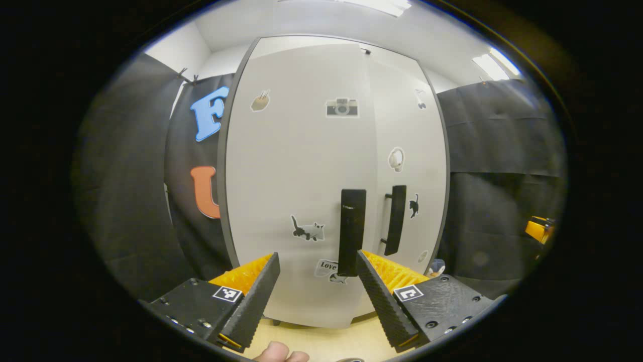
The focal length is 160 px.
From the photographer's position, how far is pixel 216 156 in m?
0.664

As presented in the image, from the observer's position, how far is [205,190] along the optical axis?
65.5cm

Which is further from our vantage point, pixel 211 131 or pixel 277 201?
pixel 211 131

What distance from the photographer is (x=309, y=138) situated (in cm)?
22.2

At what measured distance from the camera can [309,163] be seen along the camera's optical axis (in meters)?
0.223

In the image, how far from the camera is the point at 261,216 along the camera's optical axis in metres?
0.220

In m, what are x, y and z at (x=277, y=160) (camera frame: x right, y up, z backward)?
(-0.062, 0.036, -0.220)

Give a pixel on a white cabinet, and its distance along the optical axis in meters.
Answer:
[301, 165], 0.222 meters

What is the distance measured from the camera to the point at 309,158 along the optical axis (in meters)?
0.223

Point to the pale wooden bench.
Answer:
(321,342)

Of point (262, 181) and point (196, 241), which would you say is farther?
point (196, 241)

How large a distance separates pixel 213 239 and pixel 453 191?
1490 millimetres

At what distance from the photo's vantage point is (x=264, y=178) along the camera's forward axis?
0.219 metres

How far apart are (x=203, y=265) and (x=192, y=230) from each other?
0.879 feet

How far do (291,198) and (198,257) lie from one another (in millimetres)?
927

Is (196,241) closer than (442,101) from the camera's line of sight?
Yes

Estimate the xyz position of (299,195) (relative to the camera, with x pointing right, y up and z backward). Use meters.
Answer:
(-0.031, -0.020, -0.223)

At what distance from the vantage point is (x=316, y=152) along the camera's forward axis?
8.79 inches

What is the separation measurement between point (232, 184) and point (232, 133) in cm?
9.0
